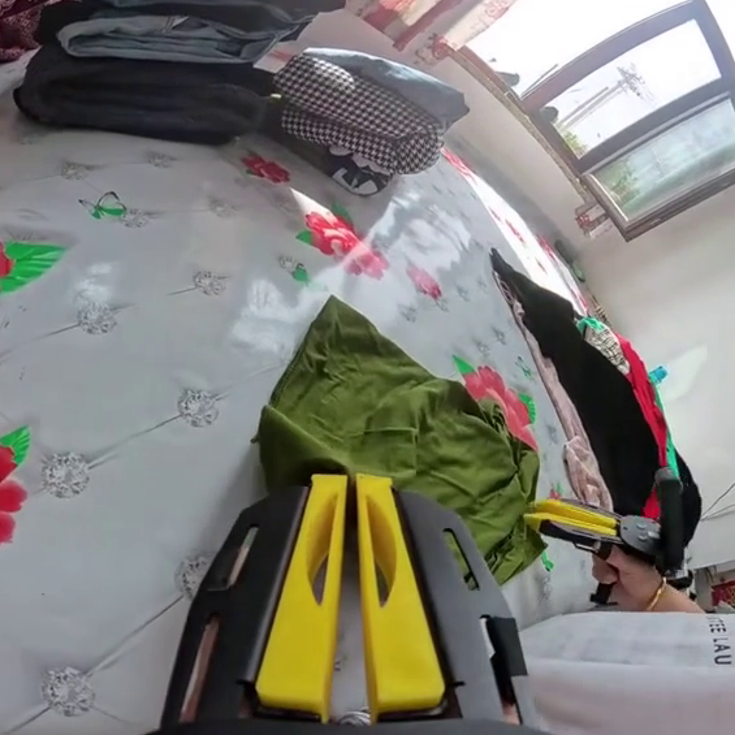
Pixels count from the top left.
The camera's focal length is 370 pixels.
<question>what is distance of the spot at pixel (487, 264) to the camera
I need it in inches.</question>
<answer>37.3 in</answer>
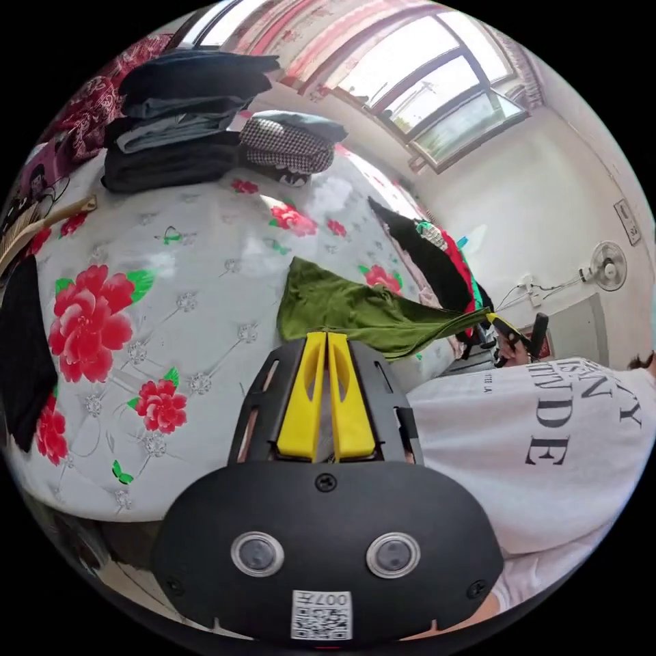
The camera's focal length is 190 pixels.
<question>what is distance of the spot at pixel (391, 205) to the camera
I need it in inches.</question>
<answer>42.8 in</answer>
